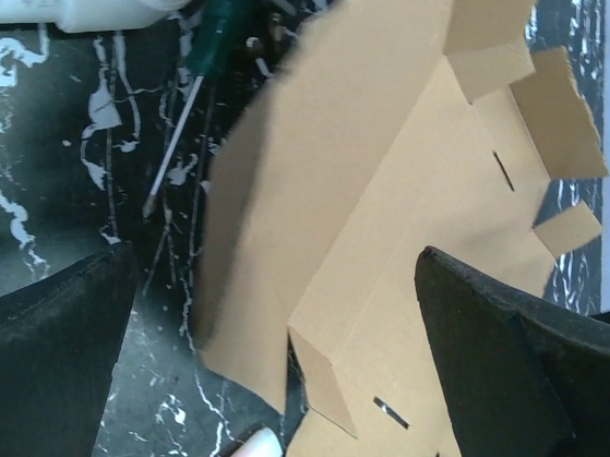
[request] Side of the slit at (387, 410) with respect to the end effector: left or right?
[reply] right
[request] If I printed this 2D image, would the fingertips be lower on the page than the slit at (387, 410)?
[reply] no
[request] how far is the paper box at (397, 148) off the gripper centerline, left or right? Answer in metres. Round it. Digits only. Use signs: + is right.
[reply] +0.09
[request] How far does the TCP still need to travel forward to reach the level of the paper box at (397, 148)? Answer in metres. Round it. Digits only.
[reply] 0.18
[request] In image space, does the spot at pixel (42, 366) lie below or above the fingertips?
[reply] below
